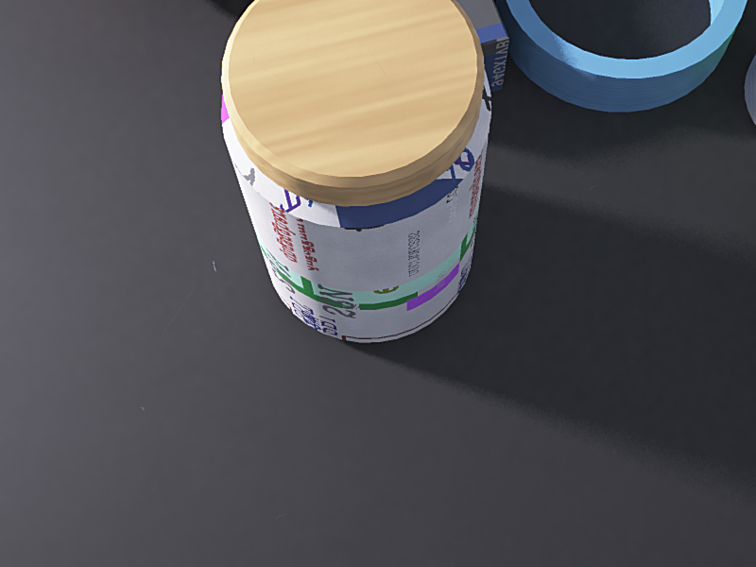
**Can you tell how far the surface at (609, 59) is from the camera, in inches? Leave out the unit.**
15.7

**How much distance separates the camera from the jar @ (359, 155), in inches? Leave out the unit.**
10.8

**i need the depth for the surface at (443, 249)
Give it in inches. Leave out the unit.**
12.9

**How far is it from the surface at (443, 249) over to the jar @ (359, 155), in inches? Leave out the unit.**
2.4

**How far is the surface at (317, 183) to the surface at (292, 73), in inches? Leave out the unit.**
1.2

**Camera distance of the surface at (412, 414), in inches? Leave out the unit.**
14.9

**How far is the surface at (317, 183) from me, looking through this camera, in inches? Leave out the unit.**
10.8

**How do the surface at (292, 73) and the surface at (697, 180) compare, which is closer to the camera?**
surface at (292, 73)

